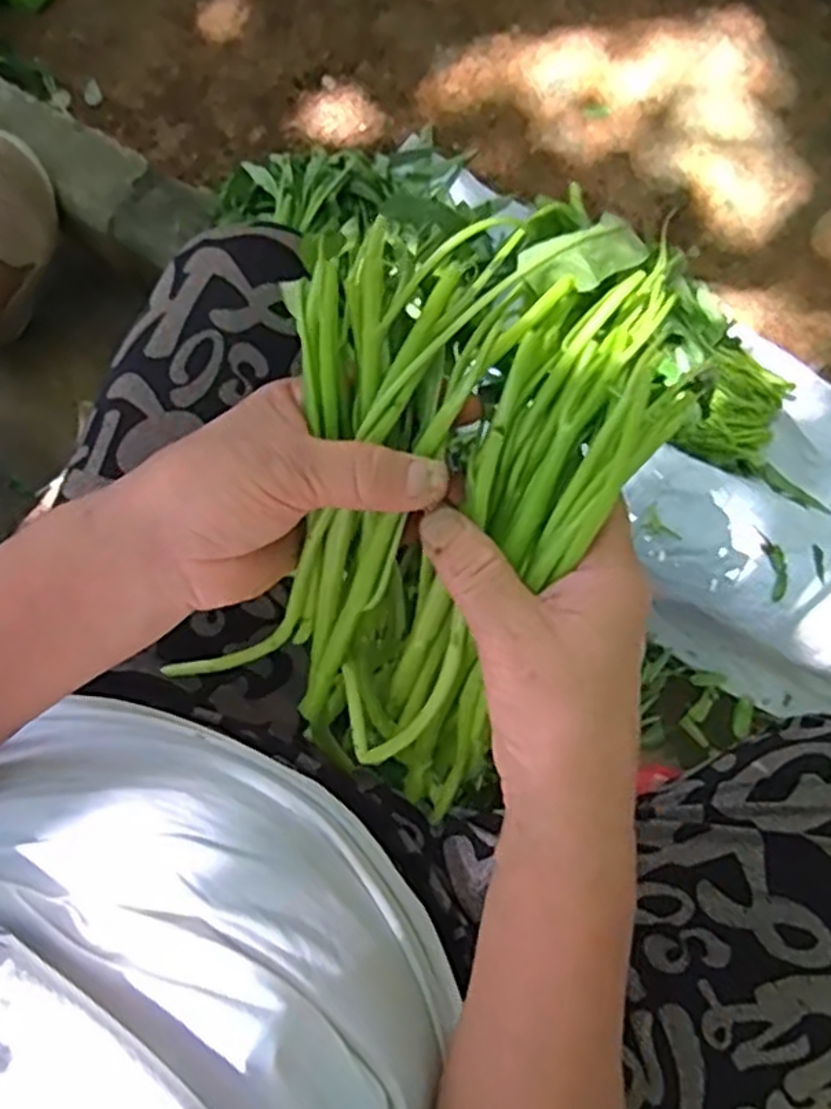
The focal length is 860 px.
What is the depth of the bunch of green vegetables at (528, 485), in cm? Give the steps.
Endpoints: (607, 214), (324, 748)
Physical size ≈ 25.6 cm
Apparent size = sqrt((607 - 324)^2 + (748 - 214)^2) = 604 px
Depth = focal length * physical size / apparent size = 860 * 25.6 / 604 = 36.5 cm
